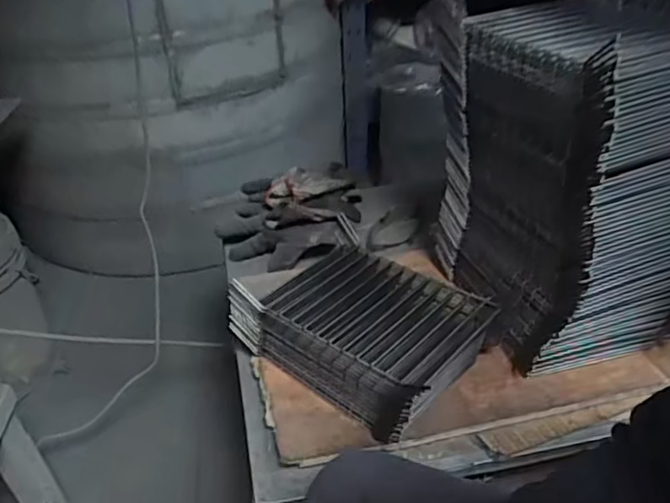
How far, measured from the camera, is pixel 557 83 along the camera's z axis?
2.193ft

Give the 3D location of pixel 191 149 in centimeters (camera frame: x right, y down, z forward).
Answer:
(-40.1, -28.1, 168.5)

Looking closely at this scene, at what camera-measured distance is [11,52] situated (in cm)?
136.9

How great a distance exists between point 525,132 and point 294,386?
1.379 ft

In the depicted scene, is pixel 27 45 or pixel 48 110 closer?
pixel 27 45

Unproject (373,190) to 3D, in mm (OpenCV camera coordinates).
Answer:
(79, -124, 1245)

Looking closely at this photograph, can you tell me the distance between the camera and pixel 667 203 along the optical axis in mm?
715

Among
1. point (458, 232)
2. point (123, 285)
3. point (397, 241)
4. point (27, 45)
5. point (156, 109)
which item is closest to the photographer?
point (458, 232)

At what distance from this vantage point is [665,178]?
2.284 feet

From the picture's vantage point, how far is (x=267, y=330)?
0.781 metres

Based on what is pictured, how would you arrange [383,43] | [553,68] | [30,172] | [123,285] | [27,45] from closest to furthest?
[553,68], [27,45], [30,172], [123,285], [383,43]

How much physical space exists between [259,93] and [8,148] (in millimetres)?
685

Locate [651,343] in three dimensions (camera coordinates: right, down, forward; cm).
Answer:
(42.6, 12.6, 81.9)

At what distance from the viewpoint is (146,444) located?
1356mm

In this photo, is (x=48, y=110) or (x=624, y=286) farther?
(x=48, y=110)

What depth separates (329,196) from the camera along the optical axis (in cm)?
106.2

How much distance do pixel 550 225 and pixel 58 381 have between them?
4.094 feet

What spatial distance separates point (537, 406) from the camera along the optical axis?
74.7 cm

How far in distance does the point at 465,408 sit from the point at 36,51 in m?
1.220

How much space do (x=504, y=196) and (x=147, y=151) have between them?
1.123 m

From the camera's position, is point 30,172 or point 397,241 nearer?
point 397,241

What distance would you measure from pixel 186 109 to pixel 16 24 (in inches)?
16.64

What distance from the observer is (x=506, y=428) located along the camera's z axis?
724 millimetres
